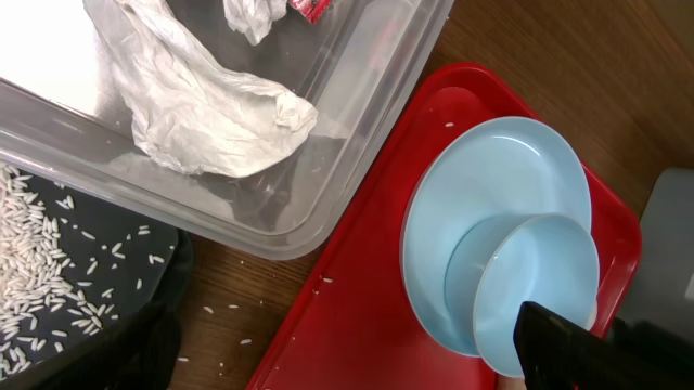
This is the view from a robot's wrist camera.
**To get the tool pointing straight at the tissue @ (206, 108), which way do I go and by how much in inches?**
2.7 left, then 1.3 up

**How far in front of the tool tip does the tissue @ (206, 108) sit along the approach axis, ignoring sideways offset in inches? Digits only.**
4.2

